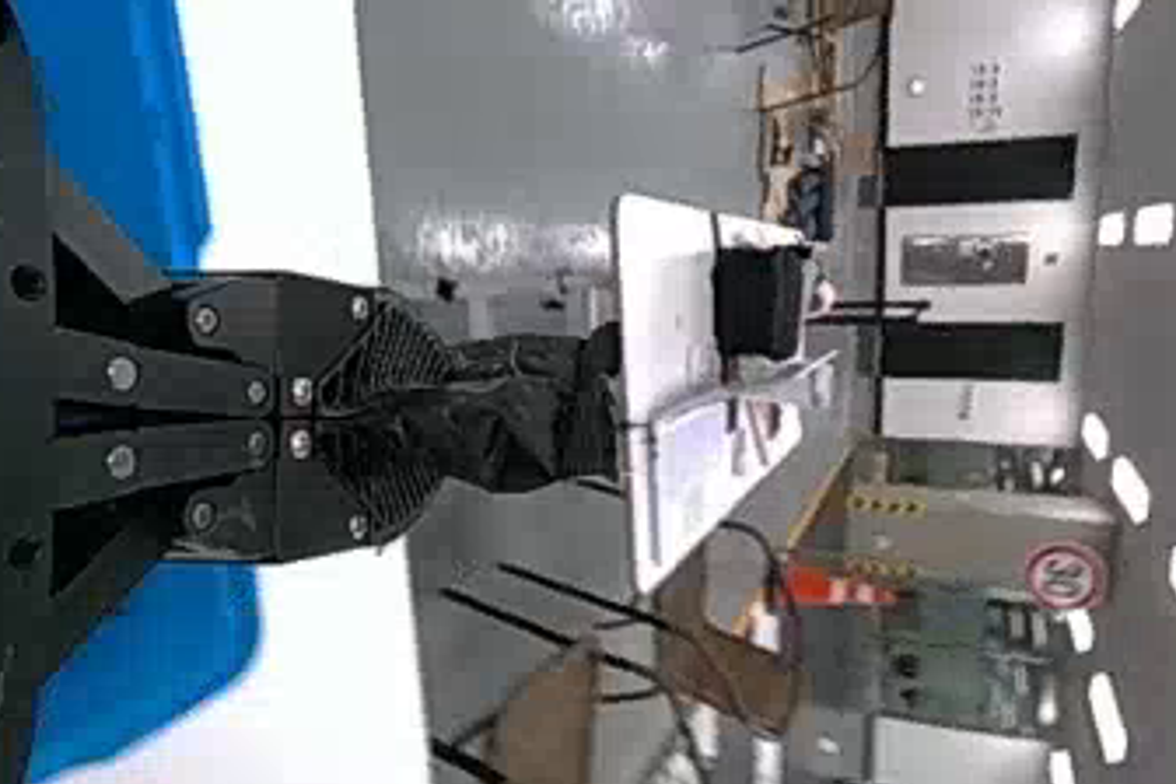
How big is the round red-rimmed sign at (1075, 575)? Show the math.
Physical size ≈ 45.1 cm
Opposite edges: (1027, 575), (1107, 575)
Size in the image = 1107 - 1027 = 80 px
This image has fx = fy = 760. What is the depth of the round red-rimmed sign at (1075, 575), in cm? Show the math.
Depth = focal length × physical size / size in the image = 760 × 45.1 / 80 = 428.4 cm
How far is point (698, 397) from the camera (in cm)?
124.4
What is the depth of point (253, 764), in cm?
45.2
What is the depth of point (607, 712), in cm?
288.8
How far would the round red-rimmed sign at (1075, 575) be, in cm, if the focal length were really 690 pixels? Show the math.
Depth = focal length × physical size / size in the image = 690 × 45.1 / 80 = 389.0 cm
